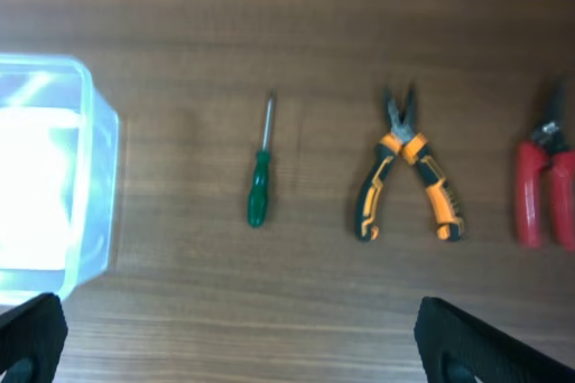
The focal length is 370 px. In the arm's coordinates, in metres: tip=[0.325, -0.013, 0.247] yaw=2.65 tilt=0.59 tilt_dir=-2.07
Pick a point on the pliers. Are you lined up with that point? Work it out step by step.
Pliers: at (547, 153)
Spot straight below the gripper: (240, 258)
Error right in the image ≈ 0.291 m
Error up in the image ≈ 0.101 m
Image right, in the arm's axes = (cos(yaw), sin(yaw)) = (cos(2.65), sin(2.65)) = (-0.882, 0.472)
Image up, in the arm's axes = (-sin(yaw), cos(yaw)) = (-0.472, -0.882)
Move = error right × image right + error up × image up = 0.291 × (-0.882, 0.472) + 0.101 × (-0.472, -0.882) = (-0.304, 0.048) m
Goal = tip + move = (0.325, -0.013) + (-0.304, 0.048) = (0.021, 0.035) m
Length of the move = √((-0.304)² + 0.048²) = 0.308 m
Lined up (within 0.02 m)? 0.308 ≥ 0.02, so no
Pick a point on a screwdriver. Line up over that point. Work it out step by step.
Screwdriver: at (260, 179)
Spot straight below the gripper: (240, 258)
Error right in the image ≈ 0.018 m
Error up in the image ≈ 0.074 m
Image right, in the arm's axes = (cos(yaw), sin(yaw)) = (cos(2.65), sin(2.65)) = (-0.882, 0.472)
Image up, in the arm's axes = (-sin(yaw), cos(yaw)) = (-0.472, -0.882)
Move = error right × image right + error up × image up = 0.018 × (-0.882, 0.472) + 0.074 × (-0.472, -0.882) = (-0.051, -0.057) m
Goal = tip + move = (0.325, -0.013) + (-0.051, -0.057) = (0.274, -0.070) m
Length of the move = √((-0.051)² + (-0.057)²) = 0.076 m
Already lined up (within 0.02 m)? 0.076 ≥ 0.02, so no
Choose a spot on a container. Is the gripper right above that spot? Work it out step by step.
Container: at (1, 119)
Spot straight below the gripper: (240, 258)
Error right in the image ≈ -0.248 m
Error up in the image ≈ 0.137 m
Image right, in the arm's axes = (cos(yaw), sin(yaw)) = (cos(2.65), sin(2.65)) = (-0.882, 0.472)
Image up, in the arm's axes = (-sin(yaw), cos(yaw)) = (-0.472, -0.882)
Move = error right × image right + error up × image up = -0.248 × (-0.882, 0.472) + 0.137 × (-0.472, -0.882) = (0.154, -0.238) m
Goal = tip + move = (0.325, -0.013) + (0.154, -0.238) = (0.479, -0.251) m
Length of the move = √(0.154² + (-0.238)²) = 0.283 m
Lined up (within 0.02 m)? 0.283 ≥ 0.02, so no
